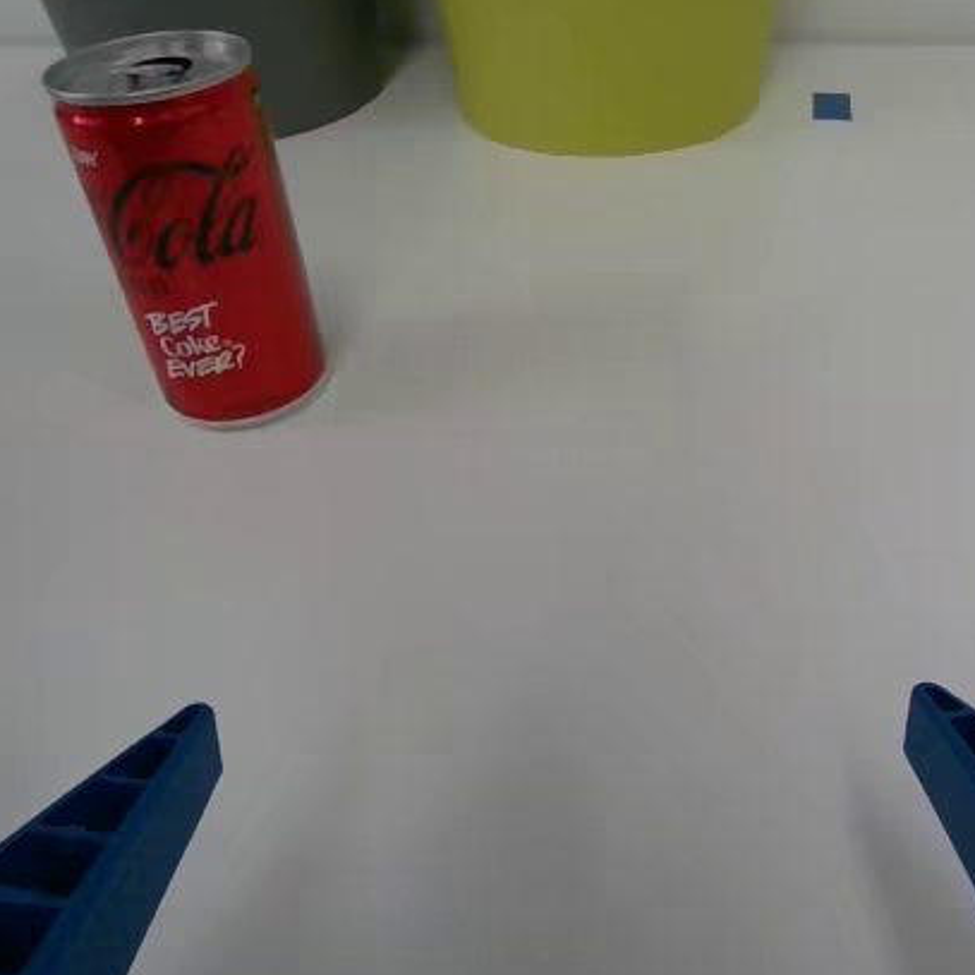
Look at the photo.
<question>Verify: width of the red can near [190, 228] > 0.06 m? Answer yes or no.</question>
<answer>no</answer>
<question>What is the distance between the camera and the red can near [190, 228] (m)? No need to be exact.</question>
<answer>0.24 m</answer>
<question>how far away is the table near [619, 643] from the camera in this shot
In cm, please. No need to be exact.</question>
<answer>22 cm</answer>
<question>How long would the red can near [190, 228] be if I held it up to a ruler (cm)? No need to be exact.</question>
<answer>11 cm</answer>
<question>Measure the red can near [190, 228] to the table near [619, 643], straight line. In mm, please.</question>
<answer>151 mm</answer>
